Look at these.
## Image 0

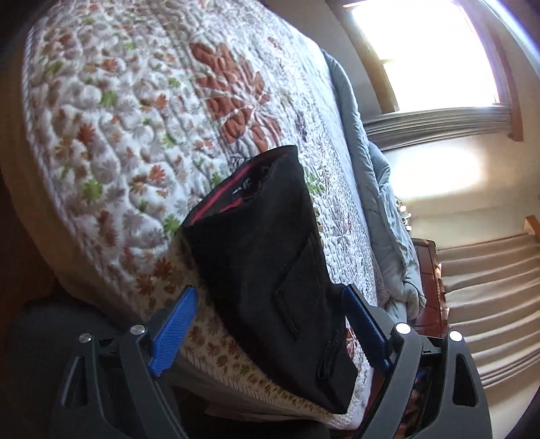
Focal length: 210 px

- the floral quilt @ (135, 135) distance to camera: 107 mm
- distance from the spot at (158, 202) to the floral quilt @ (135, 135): 50 mm
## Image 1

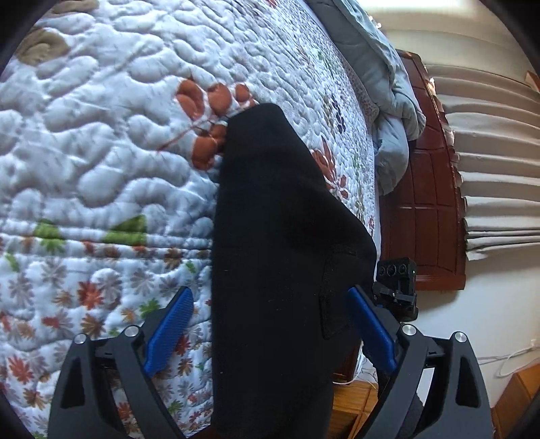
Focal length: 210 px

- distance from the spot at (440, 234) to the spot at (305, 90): 1149 mm
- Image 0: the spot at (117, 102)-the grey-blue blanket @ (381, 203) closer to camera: the spot at (117, 102)
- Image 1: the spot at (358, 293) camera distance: 93 mm
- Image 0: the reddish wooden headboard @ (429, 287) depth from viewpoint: 1340 mm
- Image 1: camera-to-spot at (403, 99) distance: 650 mm
